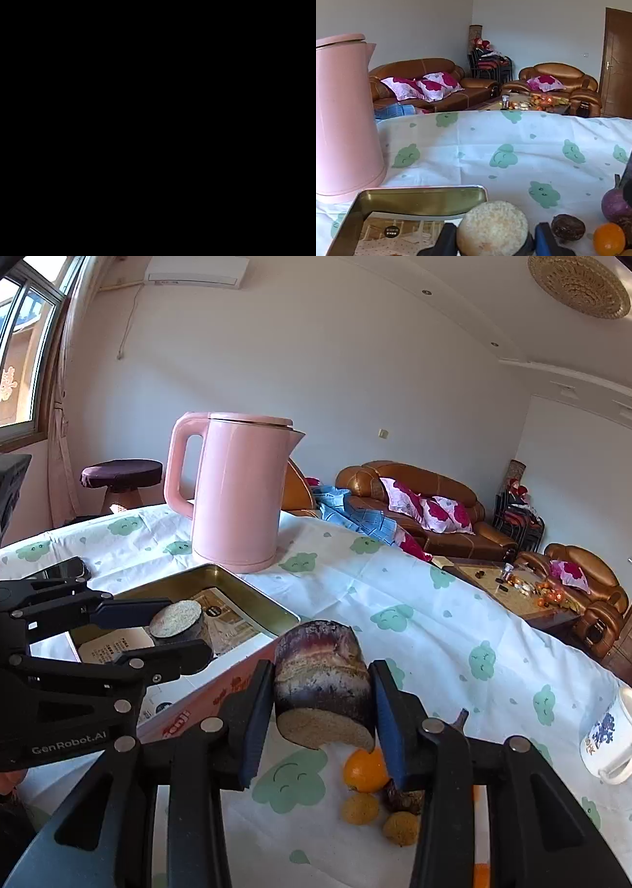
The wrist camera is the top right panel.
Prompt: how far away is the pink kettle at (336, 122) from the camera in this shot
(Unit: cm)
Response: roughly 27.7 centimetres

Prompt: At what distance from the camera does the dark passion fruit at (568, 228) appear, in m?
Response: roughly 0.211 metres

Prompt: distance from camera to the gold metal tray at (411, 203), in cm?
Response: roughly 25.6 centimetres

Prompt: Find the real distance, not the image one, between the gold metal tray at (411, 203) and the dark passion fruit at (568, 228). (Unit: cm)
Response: roughly 17.8 centimetres

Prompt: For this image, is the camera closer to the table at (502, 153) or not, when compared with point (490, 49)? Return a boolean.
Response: true

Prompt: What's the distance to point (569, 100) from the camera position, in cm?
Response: roughly 310.7 centimetres

